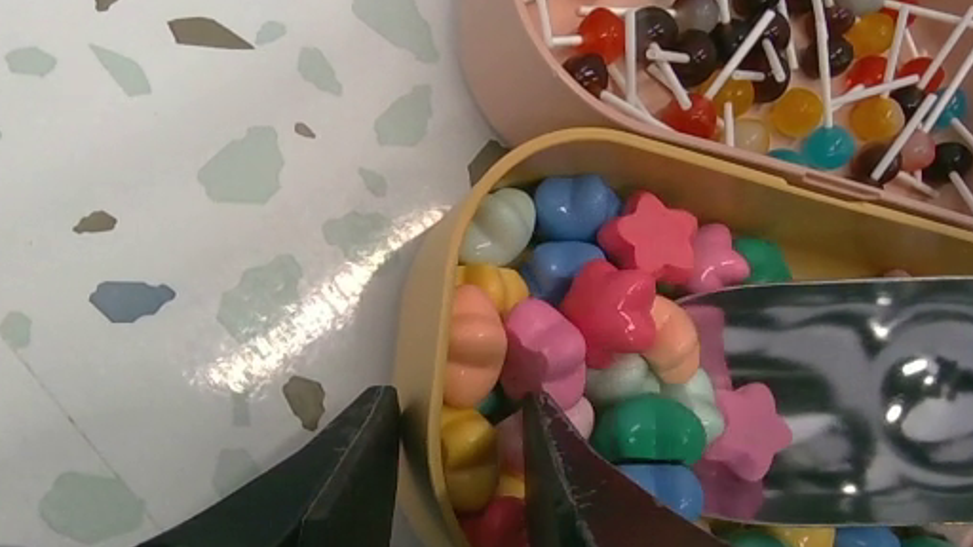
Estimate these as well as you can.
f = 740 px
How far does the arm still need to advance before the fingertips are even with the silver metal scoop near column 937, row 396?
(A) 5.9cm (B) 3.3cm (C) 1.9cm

C

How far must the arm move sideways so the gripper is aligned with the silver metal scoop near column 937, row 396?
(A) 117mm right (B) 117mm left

A

